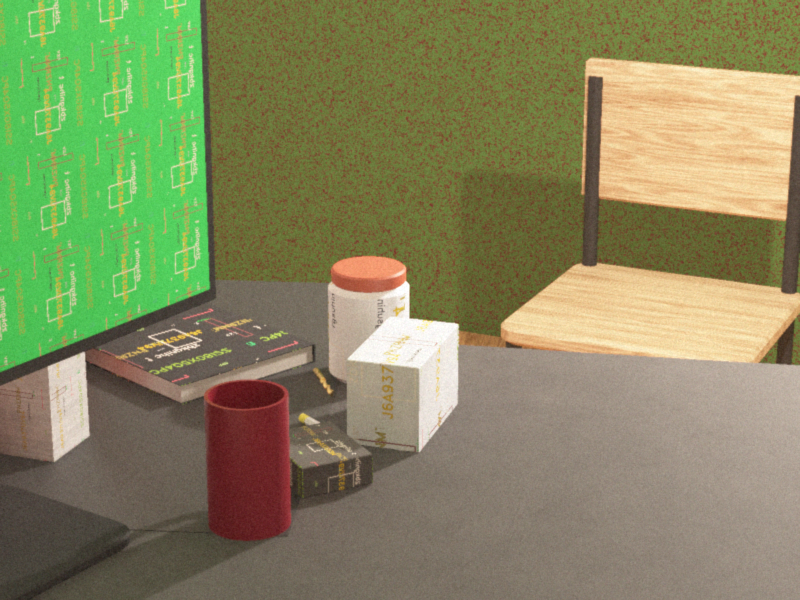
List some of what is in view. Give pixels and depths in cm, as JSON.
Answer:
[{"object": "mug", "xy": [247, 459], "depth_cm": 147.2}, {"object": "jar", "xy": [362, 304], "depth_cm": 178.3}]

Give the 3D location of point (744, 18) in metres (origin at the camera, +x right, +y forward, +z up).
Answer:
(0.740, 4.003, 0.605)

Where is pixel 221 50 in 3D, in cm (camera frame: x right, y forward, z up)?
(-43.9, 458.6, 61.4)

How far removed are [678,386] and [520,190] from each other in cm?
255.2

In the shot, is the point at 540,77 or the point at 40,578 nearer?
the point at 40,578

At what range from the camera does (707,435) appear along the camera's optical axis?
5.588 ft

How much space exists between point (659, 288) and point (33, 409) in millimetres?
1919

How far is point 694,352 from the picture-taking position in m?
3.060

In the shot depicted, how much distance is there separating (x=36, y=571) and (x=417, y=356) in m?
0.412

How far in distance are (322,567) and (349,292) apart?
1.311 feet

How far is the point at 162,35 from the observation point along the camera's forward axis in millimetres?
1523

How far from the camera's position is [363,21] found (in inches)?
173.06

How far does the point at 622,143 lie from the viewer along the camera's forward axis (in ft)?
11.193

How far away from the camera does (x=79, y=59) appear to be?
1.449 meters

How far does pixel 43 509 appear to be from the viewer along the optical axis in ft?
5.009

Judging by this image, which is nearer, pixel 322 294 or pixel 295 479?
pixel 295 479

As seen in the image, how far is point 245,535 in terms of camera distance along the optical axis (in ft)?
4.899
